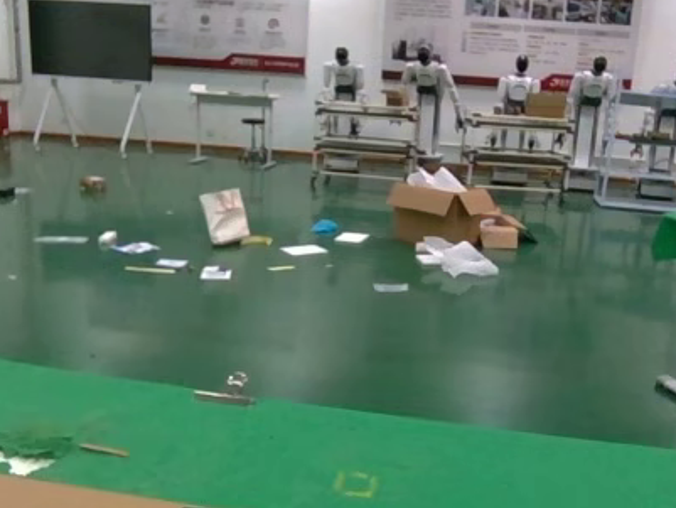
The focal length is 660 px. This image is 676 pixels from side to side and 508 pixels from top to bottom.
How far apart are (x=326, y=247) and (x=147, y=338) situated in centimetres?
158.6

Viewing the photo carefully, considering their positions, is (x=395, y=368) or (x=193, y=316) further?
(x=193, y=316)

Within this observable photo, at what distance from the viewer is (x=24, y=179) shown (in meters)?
5.79

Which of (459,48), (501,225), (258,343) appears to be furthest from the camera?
(459,48)

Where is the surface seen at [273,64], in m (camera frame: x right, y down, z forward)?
(-0.652, -1.955, 6.901)

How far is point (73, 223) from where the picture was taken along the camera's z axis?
183.44 inches

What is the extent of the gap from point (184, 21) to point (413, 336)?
5222mm

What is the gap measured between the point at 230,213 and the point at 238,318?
1335 mm

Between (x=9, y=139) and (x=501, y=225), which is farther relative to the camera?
(x=9, y=139)

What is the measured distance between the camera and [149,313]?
3273 millimetres

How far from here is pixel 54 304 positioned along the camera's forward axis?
3.32m

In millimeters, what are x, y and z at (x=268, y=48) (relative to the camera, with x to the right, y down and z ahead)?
(-708, -2138, 6928)

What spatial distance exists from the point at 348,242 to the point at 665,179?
9.753ft

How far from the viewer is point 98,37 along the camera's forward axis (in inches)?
268.82

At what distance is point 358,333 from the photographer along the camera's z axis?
121.72 inches

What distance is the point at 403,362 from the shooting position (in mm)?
2800

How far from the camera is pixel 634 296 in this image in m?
3.48

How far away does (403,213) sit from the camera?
4478mm

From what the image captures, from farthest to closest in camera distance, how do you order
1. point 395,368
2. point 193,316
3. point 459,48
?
point 459,48 → point 193,316 → point 395,368

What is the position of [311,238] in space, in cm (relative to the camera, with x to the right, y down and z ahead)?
(-17.4, -10.4, 451.0)

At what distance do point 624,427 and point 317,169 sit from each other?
4.72 metres

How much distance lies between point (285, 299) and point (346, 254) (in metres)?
0.83
